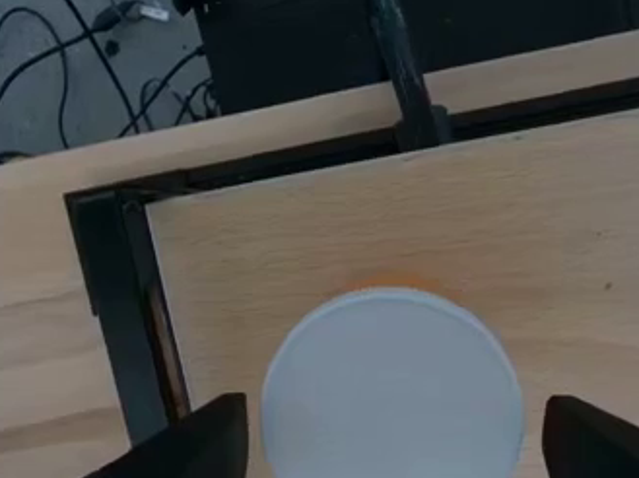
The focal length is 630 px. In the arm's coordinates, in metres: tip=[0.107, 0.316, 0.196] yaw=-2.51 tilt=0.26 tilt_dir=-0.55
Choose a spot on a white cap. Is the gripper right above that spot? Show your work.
White cap: pixel (393, 385)
Where the gripper would land: (407, 430)
Gap right in the picture ≈ -0.002 m
Gap up in the picture ≈ 0.010 m
Picture right, in the arm's axes = (cos(yaw), sin(yaw)) = (cos(-2.51), sin(-2.51)) = (-0.807, -0.590)
Picture up, in the arm's axes = (-sin(yaw), cos(yaw)) = (0.590, -0.807)
Move = gap right · picture right + gap up · picture up = -0.002 · (-0.807, -0.590) + 0.010 · (0.590, -0.807) = (0.008, -0.007) m
Goal = tip + move = (0.107, 0.316) + (0.008, -0.007) = (0.115, 0.309) m
Length of the move = √(0.008² + (-0.007)²) = 0.011 m
Lined up (within 0.02 m)? 0.011 < 0.02, so yes
